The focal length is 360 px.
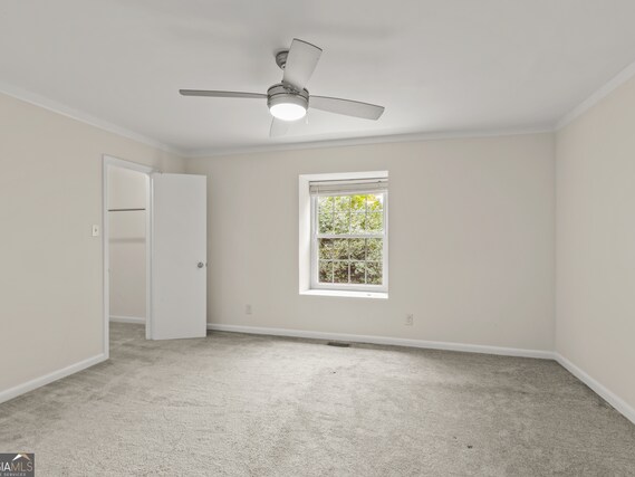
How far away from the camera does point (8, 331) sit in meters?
2.73

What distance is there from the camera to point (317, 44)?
2131 millimetres

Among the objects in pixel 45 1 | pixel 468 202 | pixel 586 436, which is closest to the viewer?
pixel 45 1

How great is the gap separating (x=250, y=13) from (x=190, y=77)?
93cm

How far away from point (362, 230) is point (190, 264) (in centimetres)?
216

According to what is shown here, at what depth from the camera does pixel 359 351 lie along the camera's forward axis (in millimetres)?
3891

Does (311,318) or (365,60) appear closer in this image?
(365,60)

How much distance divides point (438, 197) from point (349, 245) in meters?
1.25

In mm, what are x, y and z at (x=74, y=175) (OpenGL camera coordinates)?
(-2173, 558, -3267)

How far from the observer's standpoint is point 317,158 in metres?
4.38

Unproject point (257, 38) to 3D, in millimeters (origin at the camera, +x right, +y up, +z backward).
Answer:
(-339, 1126, -2054)

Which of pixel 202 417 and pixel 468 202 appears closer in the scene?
pixel 202 417

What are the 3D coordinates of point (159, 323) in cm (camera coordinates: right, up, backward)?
(-187, -100, -432)

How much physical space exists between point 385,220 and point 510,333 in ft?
5.99

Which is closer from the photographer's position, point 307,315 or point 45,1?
point 45,1

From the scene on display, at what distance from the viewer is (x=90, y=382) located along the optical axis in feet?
10.0

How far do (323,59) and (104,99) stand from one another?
1.92 meters

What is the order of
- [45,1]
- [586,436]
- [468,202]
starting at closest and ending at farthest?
[45,1], [586,436], [468,202]

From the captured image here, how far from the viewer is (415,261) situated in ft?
13.2

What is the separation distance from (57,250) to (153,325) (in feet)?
5.04

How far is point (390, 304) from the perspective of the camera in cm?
412

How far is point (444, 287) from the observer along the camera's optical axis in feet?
12.9

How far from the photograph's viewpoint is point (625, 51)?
2185 mm
